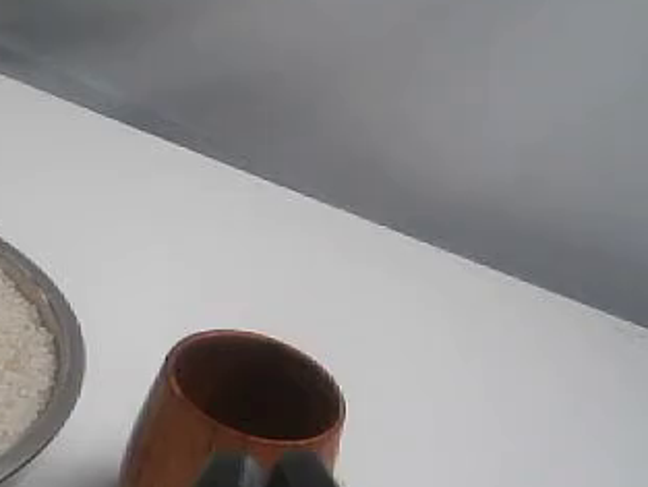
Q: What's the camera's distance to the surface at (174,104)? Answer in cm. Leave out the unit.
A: 85.7
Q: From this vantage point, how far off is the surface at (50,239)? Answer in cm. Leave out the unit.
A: 55.5
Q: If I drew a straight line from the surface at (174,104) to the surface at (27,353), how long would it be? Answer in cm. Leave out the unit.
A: 47.7
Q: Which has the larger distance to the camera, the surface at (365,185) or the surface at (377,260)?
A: surface at (365,185)
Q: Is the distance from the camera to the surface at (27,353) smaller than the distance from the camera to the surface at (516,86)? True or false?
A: true
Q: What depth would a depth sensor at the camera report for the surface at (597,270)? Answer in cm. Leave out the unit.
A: 82.2
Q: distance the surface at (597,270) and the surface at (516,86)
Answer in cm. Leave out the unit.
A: 16.0
